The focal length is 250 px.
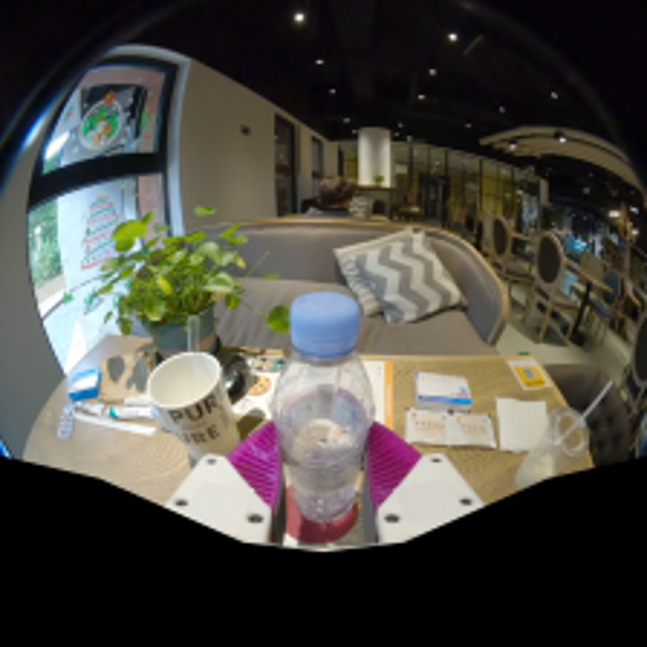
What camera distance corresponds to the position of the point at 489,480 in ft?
0.743

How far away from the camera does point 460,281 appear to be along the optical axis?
3.639ft

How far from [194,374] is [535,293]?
2786 millimetres

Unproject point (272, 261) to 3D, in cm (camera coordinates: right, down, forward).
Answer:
(-29.6, -34.4, 138.4)

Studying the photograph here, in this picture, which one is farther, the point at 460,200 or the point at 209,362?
the point at 460,200

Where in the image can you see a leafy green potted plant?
[168, 281]

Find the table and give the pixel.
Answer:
(116, 457)

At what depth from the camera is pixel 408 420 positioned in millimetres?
338

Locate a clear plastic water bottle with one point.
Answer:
(324,426)

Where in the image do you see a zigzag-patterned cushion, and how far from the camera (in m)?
[405,275], 1.040 m

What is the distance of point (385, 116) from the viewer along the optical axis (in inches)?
139.67

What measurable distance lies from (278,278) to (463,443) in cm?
128.7

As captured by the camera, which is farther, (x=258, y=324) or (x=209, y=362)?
(x=258, y=324)

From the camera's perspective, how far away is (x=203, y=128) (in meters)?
1.368

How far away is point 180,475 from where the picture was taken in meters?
0.243

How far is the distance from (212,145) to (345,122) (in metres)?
3.722

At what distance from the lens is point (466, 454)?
0.272m

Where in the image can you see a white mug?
(194, 400)

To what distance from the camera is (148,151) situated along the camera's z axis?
106.3 centimetres

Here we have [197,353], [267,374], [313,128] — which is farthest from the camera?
[313,128]

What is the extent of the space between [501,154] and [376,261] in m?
6.002

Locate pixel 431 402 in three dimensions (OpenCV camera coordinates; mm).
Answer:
(165, 125, 352)
